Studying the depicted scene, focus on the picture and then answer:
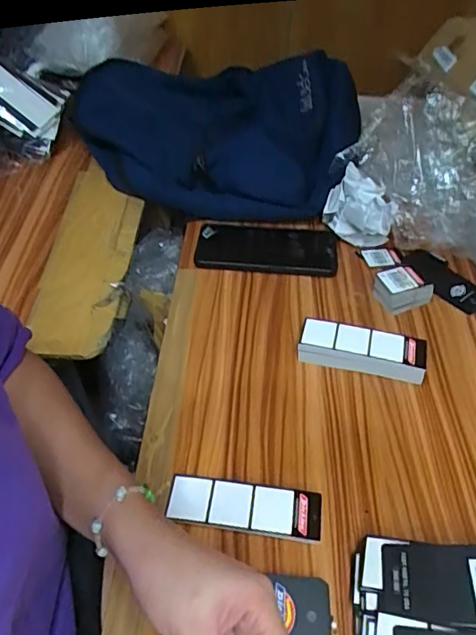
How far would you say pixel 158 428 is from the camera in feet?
1.522

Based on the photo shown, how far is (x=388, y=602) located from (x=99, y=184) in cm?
62.8

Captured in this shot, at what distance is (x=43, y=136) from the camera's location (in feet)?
2.515

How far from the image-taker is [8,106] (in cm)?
74.9

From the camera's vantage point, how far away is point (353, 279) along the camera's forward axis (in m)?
0.607

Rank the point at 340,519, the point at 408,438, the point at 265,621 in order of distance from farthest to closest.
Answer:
1. the point at 408,438
2. the point at 340,519
3. the point at 265,621

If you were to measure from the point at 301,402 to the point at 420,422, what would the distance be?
0.363 ft

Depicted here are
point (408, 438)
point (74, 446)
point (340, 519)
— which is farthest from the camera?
point (408, 438)

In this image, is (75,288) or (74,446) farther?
(75,288)

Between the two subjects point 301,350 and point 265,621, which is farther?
point 301,350

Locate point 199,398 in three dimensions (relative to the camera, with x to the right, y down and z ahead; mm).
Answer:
(-38, 79, 492)

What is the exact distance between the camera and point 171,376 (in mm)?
511

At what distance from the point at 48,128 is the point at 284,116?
14.65 inches

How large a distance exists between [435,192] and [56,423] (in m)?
0.420

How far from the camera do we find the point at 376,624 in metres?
0.337

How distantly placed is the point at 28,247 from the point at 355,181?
1.366 feet

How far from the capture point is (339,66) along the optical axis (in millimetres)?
753

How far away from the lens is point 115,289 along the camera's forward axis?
582mm

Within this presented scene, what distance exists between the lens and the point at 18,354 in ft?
1.307

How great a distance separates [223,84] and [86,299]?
1.572 feet

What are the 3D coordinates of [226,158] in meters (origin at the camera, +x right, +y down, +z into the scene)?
(-0.016, -0.225, 0.716)

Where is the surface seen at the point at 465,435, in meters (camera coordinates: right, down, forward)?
(0.205, 0.107, 0.459)

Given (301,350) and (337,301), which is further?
(337,301)
